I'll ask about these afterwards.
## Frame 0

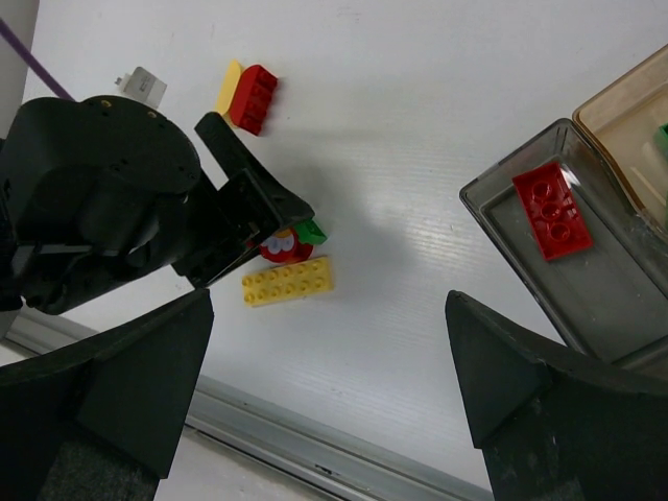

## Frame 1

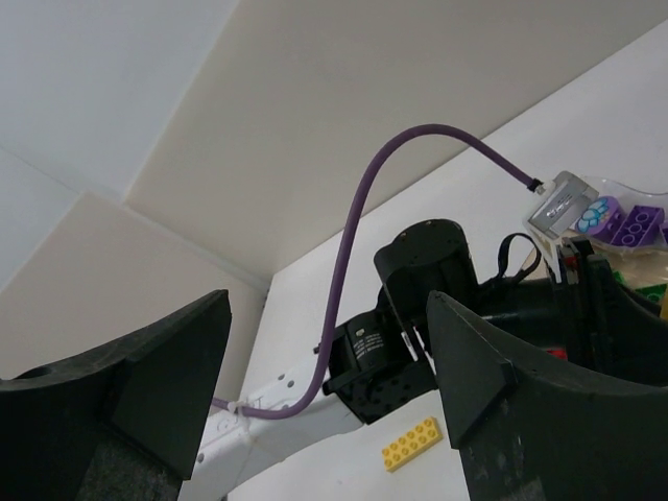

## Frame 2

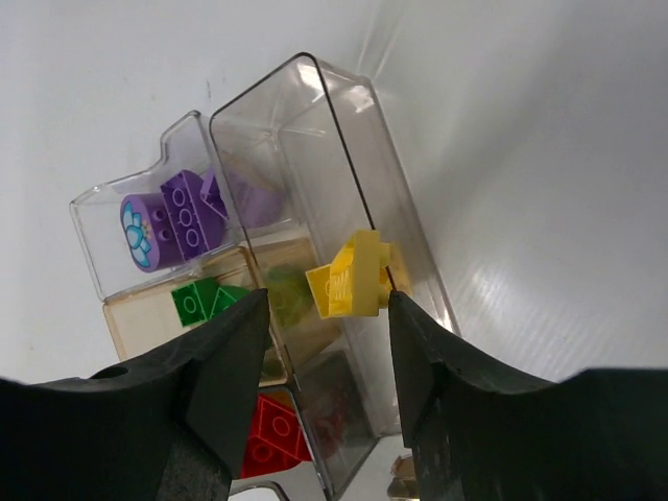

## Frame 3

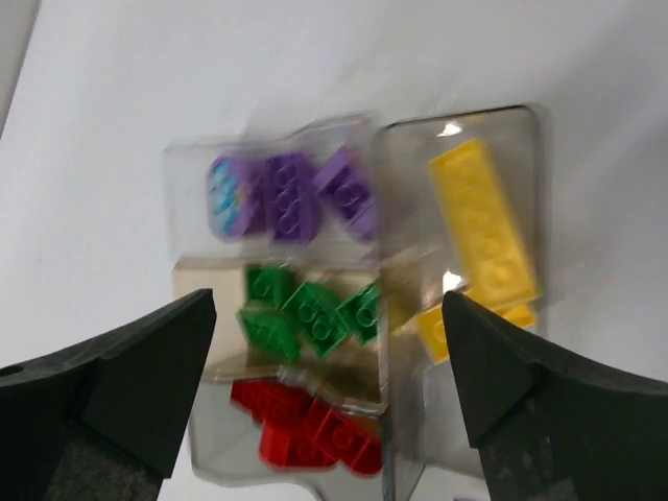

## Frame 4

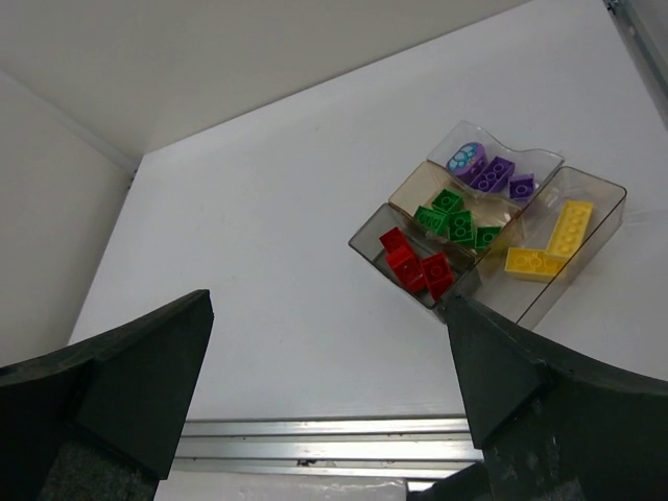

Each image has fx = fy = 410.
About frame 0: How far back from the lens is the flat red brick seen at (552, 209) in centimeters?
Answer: 28.6 cm
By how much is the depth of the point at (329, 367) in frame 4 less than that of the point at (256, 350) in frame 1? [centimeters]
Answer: 50.8 cm
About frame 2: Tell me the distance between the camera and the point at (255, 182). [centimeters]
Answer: 24.9 cm
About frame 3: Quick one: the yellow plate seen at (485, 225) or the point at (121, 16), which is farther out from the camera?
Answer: The point at (121, 16)
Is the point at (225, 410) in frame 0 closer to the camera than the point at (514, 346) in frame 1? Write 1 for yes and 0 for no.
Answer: 0
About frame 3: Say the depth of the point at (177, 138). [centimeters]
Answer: 36.6 cm
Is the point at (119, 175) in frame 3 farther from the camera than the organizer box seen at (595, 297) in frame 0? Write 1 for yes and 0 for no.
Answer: 1
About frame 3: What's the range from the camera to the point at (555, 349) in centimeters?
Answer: 9.2 cm
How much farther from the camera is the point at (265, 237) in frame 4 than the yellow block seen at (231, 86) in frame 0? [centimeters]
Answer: 33.6 cm
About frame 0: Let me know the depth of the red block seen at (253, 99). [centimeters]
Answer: 40.3 cm
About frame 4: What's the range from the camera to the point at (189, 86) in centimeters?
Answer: 93.6 cm
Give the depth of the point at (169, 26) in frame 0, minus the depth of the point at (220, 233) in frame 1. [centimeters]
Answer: -65.4 cm
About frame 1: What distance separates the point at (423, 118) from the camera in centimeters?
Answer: 83.8 cm
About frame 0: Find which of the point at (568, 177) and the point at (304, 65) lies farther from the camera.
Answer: The point at (304, 65)
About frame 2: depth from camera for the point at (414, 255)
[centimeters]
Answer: 24.5 cm
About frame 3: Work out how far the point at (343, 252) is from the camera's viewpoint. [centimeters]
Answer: 28.9 cm
